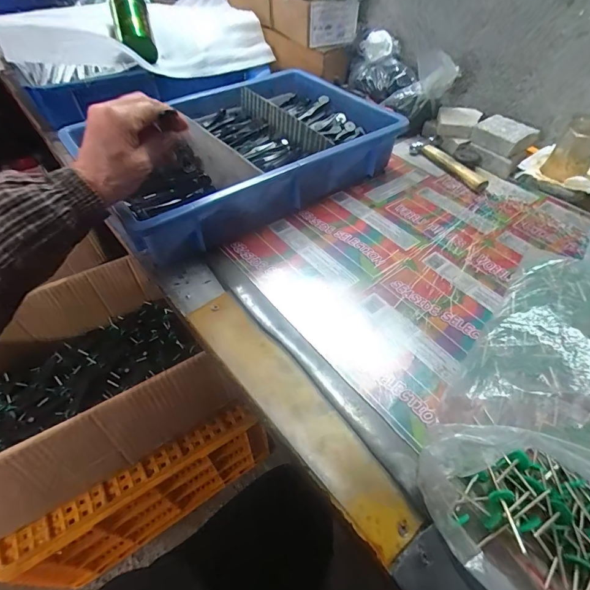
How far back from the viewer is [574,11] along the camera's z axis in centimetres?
48.5

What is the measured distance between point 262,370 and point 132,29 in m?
0.82

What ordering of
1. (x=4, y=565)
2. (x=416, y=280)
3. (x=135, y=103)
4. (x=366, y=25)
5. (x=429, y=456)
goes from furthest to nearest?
(x=366, y=25) > (x=4, y=565) > (x=416, y=280) > (x=135, y=103) > (x=429, y=456)

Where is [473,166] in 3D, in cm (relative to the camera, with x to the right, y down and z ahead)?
(30.3, -21.7, 58.9)

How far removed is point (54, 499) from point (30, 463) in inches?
3.16

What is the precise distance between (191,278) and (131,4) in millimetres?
670

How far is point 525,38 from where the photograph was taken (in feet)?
1.77

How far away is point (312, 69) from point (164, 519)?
3.386 ft

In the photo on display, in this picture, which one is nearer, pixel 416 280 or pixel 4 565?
pixel 416 280

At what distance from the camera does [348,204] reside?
526 mm

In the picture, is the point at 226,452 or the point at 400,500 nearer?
the point at 400,500

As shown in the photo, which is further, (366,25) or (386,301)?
(366,25)

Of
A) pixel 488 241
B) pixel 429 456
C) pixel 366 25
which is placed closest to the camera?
pixel 429 456

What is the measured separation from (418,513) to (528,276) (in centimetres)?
27.8

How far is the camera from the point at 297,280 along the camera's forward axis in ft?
1.39

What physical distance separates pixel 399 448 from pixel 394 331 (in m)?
0.12

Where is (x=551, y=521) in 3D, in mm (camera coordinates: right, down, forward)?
(181, 160, 239)

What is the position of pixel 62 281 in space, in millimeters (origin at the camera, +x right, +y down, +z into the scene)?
(-415, -24, 641)

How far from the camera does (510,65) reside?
572 millimetres

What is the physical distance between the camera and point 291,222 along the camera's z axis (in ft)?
1.63

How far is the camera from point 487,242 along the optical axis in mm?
469

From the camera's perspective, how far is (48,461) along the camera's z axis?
1.534ft

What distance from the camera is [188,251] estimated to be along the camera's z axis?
44.7cm
